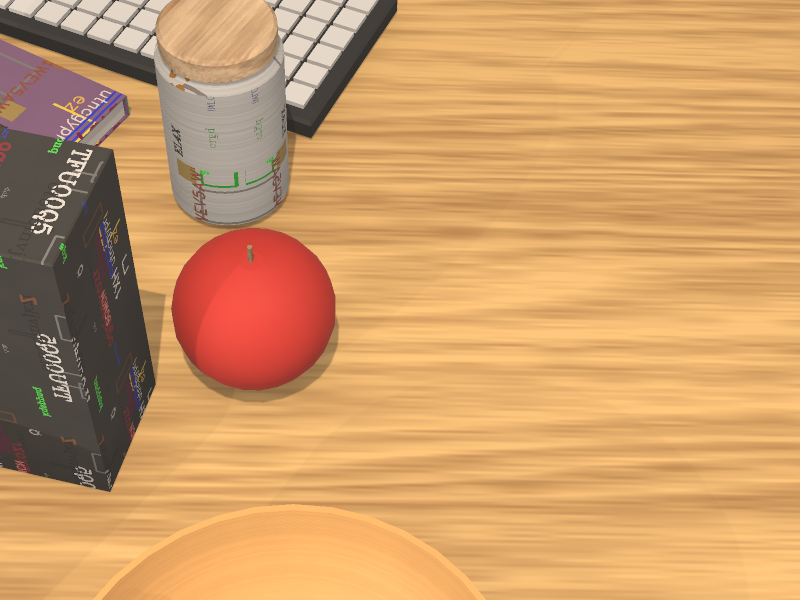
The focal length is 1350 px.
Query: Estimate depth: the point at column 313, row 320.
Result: Approximately 0.658 meters.
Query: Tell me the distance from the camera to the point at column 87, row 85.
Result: Approximately 0.810 meters.
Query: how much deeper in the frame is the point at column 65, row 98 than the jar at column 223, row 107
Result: Approximately 0.114 meters.
